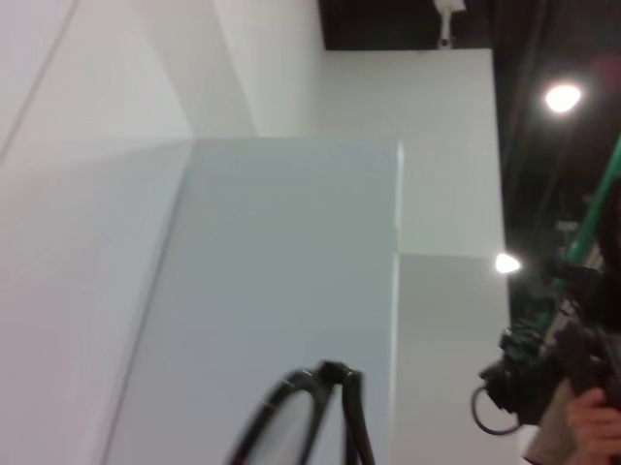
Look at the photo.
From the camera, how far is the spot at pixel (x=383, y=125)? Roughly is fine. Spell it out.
two hundred thirty centimetres
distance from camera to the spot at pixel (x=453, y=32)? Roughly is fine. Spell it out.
two hundred forty-five centimetres
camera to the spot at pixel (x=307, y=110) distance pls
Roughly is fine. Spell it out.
two hundred seventeen centimetres
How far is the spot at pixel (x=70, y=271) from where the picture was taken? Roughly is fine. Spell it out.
seventy centimetres
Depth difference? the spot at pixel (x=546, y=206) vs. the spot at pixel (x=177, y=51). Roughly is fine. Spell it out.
three hundred fifty-one centimetres
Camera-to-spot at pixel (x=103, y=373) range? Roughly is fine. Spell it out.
seventy-eight centimetres
